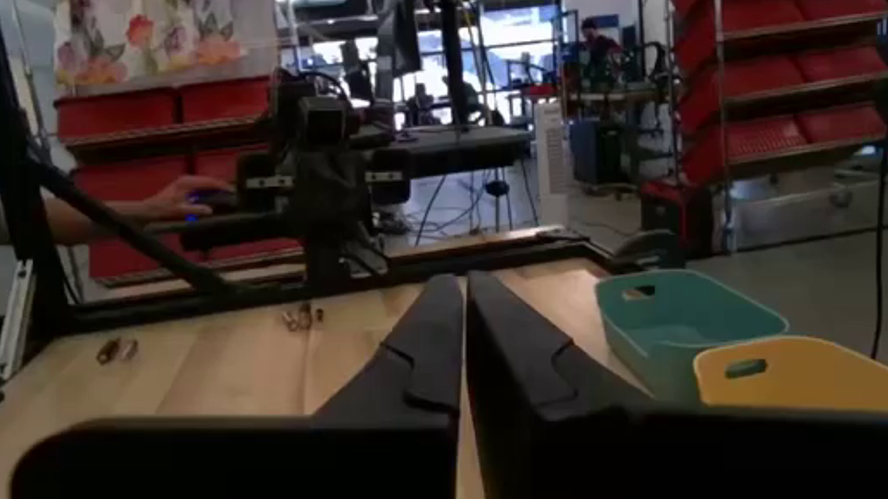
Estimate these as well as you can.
Query: What is the separation between the fingertips and the yellow bin seen at (785, 372)? Answer in inches. Round it.
Result: 16 in, roughly.
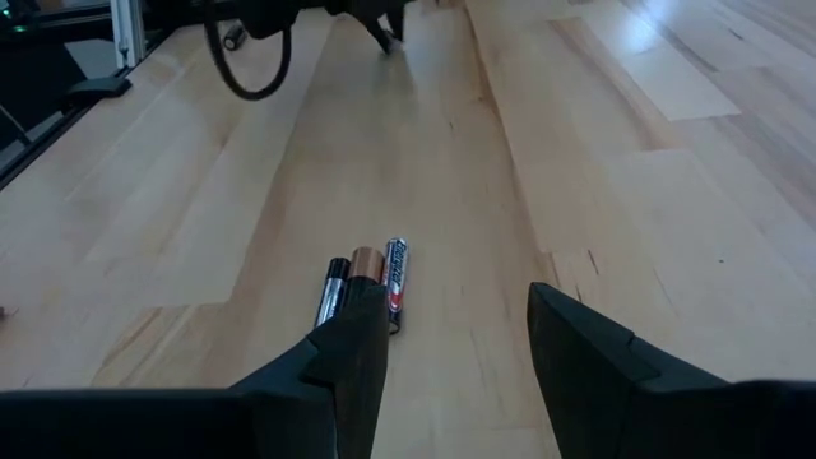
Query: What is the separation between the fingertips and the battery seen at (395, 267)? Answer in inches. Round it.
Result: 3 in, roughly.
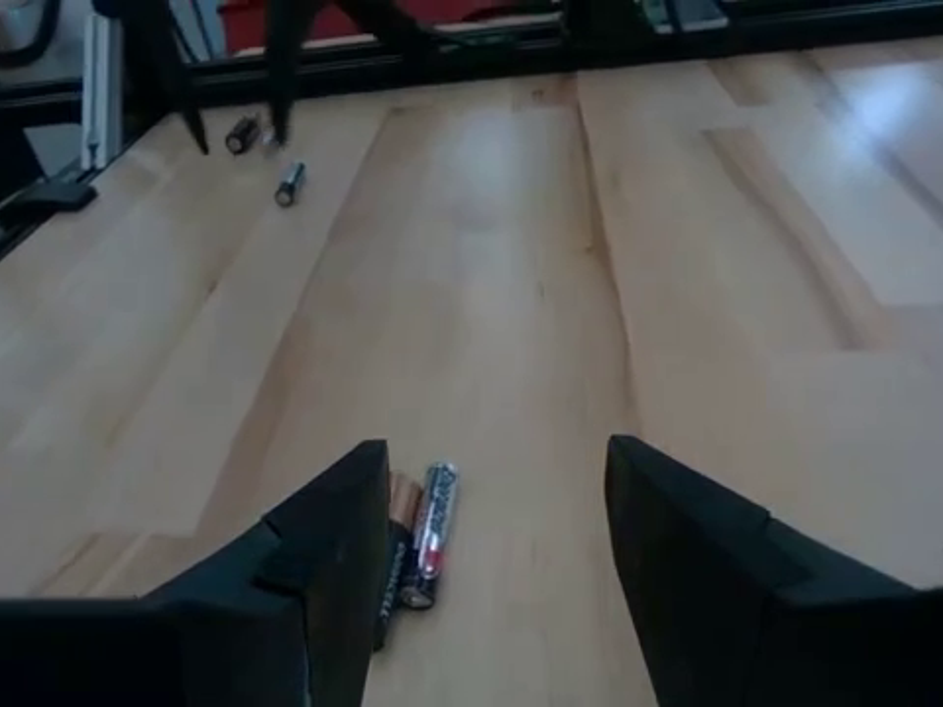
Query: What is the separation between the fingertips and the AA battery seen at (405, 489)? Answer in inches. Round it.
Result: 3 in, roughly.
